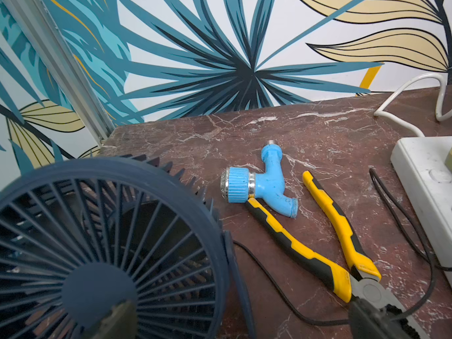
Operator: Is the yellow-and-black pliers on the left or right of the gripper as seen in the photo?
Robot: Hmm, right.
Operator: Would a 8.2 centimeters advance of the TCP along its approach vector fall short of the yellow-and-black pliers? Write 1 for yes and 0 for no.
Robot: 0
